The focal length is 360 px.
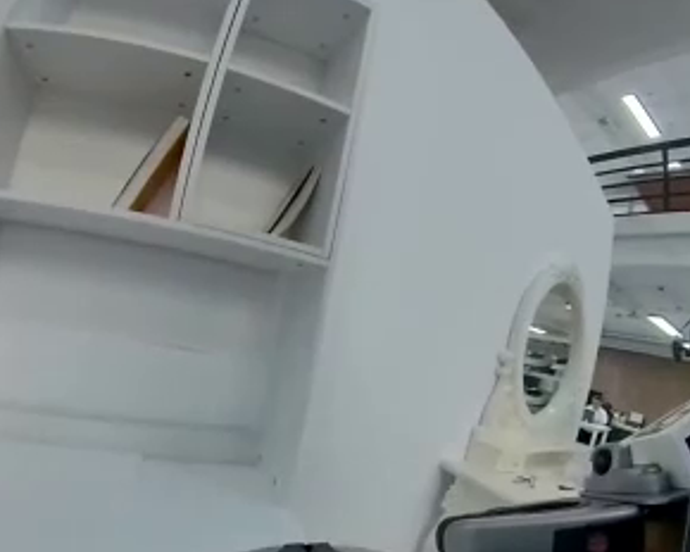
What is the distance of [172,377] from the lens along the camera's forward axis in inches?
30.40

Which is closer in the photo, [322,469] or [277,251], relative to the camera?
[277,251]

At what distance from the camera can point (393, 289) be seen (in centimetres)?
106.2

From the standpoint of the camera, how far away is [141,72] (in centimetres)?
65.0

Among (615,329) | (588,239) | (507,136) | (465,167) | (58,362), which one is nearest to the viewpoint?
(58,362)

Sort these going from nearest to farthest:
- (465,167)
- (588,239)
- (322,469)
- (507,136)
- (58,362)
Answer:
(58,362), (322,469), (465,167), (507,136), (588,239)

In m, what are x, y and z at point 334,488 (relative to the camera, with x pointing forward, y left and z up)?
(0.938, 0.021, -0.625)

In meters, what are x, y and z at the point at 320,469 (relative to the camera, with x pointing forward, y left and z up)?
(0.916, 0.064, -0.547)

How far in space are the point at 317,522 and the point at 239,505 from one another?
1.430ft

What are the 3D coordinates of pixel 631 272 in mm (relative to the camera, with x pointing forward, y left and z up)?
(3718, -3292, 201)

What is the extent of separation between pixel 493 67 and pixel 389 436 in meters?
1.44

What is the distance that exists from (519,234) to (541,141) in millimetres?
466

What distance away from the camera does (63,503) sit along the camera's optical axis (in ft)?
1.38

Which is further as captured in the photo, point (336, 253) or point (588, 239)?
point (588, 239)

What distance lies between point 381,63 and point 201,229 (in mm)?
827

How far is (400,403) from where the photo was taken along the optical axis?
1.07 meters

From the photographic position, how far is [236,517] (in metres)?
0.55

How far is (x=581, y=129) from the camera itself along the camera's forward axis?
167.14 inches

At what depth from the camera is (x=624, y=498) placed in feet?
0.48

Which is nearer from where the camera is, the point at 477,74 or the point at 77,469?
the point at 77,469

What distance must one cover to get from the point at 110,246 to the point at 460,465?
129.3 cm

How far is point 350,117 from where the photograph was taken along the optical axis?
75.8cm

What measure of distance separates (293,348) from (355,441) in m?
0.41
